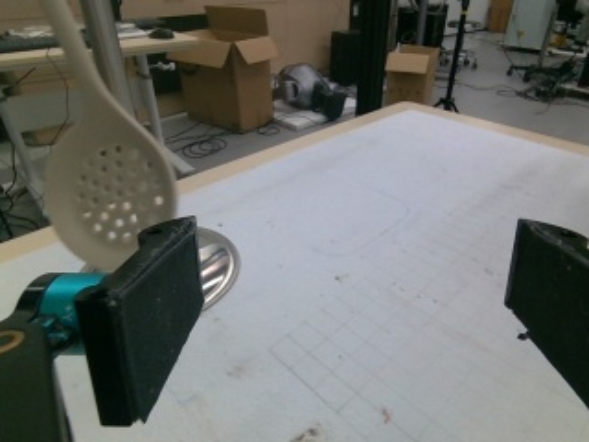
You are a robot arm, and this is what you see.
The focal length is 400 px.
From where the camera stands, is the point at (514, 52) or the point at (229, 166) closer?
point at (229, 166)
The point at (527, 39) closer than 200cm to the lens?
no
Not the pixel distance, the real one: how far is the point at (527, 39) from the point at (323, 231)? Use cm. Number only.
509
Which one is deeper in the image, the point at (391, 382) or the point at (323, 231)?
point at (323, 231)
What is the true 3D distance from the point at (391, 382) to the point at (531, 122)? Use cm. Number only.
294
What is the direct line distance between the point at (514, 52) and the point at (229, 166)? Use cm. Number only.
503
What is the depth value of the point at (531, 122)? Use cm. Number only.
265
